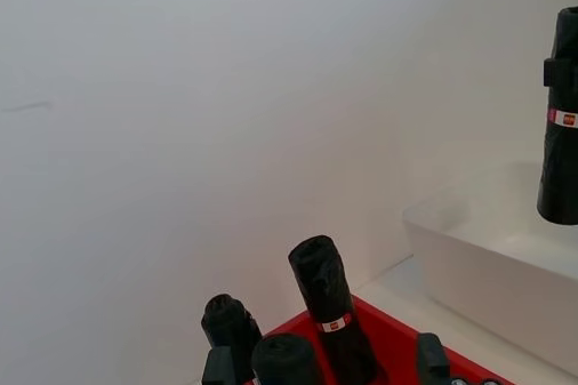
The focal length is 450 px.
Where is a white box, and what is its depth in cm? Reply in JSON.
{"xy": [576, 294], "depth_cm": 34.3}
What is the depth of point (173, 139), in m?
0.479
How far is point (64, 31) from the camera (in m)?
0.416
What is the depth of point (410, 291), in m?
0.590
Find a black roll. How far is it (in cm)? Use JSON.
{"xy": [315, 259], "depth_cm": 39.3}
